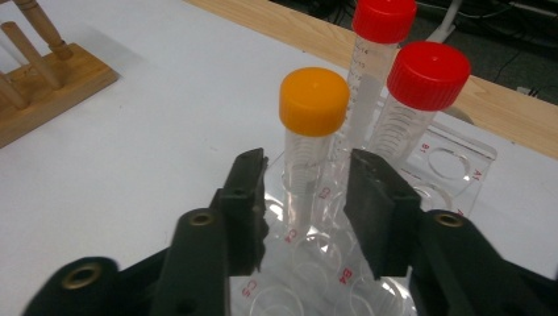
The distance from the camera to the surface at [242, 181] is 8.0 centimeters.
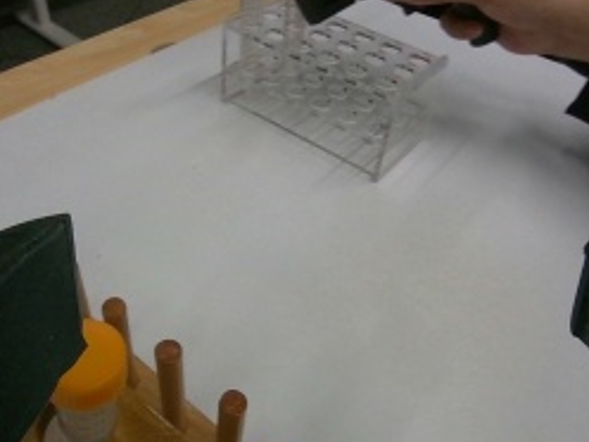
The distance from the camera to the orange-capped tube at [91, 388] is 12.4 centimeters.
